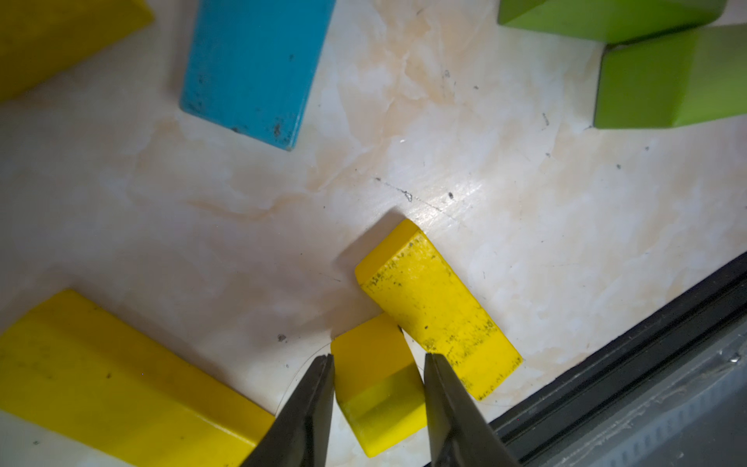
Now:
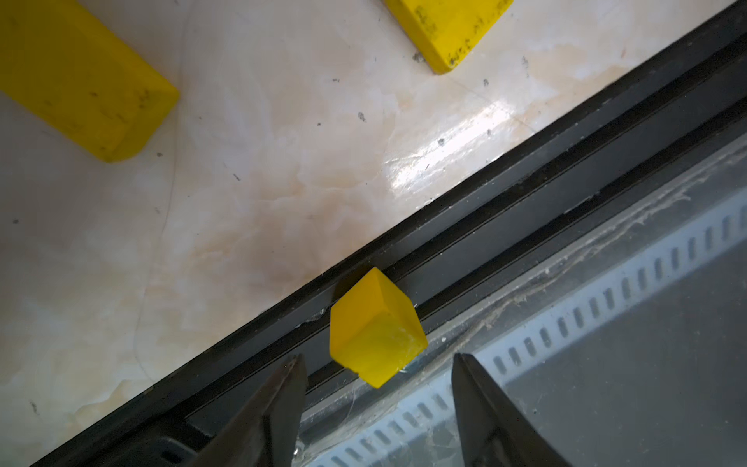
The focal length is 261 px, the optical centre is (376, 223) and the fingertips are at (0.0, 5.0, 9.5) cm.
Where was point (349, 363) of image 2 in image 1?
out of view
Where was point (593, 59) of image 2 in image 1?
[568, 352]
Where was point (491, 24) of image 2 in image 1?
[507, 375]
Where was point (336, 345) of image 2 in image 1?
out of view
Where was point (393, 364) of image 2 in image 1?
out of view
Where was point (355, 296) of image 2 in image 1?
out of view
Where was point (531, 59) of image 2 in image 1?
[528, 358]
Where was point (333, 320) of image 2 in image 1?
out of view
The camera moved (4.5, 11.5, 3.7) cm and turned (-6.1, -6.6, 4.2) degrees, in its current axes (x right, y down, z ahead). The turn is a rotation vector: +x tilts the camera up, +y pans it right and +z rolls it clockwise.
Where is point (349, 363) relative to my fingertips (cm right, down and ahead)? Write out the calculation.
Same point in image 1: out of view, so can't triangulate
Estimated depth ≈ 10.8 cm
Right of the camera ≈ -1.1 cm
Down from the camera ≈ 5.4 cm
From the fingertips = (right, down, depth) - fingertips = (-1.1, 5.4, 10.8) - (0.0, 5.0, 9.5) = (-1.1, 0.4, 1.3) cm
Between the fingers? maybe
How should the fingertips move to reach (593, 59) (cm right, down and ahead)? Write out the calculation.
Same point in image 1: (568, 352)
Lens distortion: small, but non-square pixels can throw off triangulation
Estimated depth ≈ 11.4 cm
Right of the camera ≈ 9.5 cm
Down from the camera ≈ -6.7 cm
From the fingertips = (right, down, depth) - fingertips = (9.5, -6.7, 11.4) - (0.0, 5.0, 9.5) = (9.5, -11.7, 1.9) cm
Between the fingers? no
